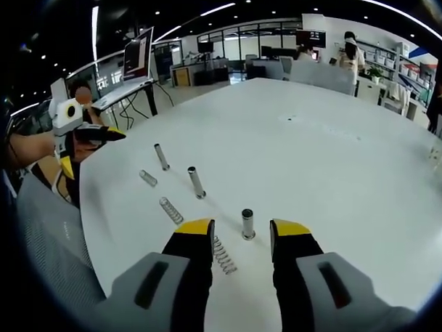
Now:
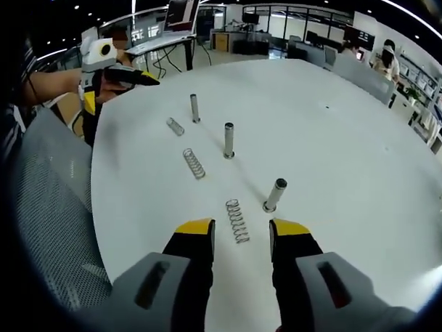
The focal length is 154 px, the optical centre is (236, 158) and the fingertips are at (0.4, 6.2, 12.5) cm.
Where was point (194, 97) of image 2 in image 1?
[158, 147]
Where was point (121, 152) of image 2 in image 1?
[106, 211]
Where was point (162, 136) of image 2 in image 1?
[138, 189]
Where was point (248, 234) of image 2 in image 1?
[234, 264]
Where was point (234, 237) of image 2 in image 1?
[222, 269]
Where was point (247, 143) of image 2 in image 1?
[215, 179]
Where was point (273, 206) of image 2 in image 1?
[252, 232]
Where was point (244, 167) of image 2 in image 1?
[217, 203]
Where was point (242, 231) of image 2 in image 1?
[228, 263]
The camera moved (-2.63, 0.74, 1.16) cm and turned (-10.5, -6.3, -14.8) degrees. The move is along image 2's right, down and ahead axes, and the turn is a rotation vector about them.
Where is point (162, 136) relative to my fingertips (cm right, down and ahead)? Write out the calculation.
In image 1: (138, 189)
Lens distortion: too large to triangulate
Depth ≈ 26.4 cm
Right of the camera ≈ -13.7 cm
Down from the camera ≈ -4.2 cm
From the fingertips = (right, down, depth) - fingertips = (-13.7, -4.2, 26.4) - (0.4, 6.2, 12.5) = (-14.1, -10.4, 13.9) cm
If I closed now, would that point be between the fingertips? no
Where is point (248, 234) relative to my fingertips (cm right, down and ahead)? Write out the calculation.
In image 1: (234, 264)
Lens distortion: too large to triangulate
Depth ≈ 15.8 cm
Right of the camera ≈ 1.4 cm
Down from the camera ≈ 8.5 cm
From the fingertips = (right, down, depth) - fingertips = (1.4, 8.5, 15.8) - (0.4, 6.2, 12.5) = (1.0, 2.3, 3.3) cm
If I closed now, would that point be between the fingertips? no
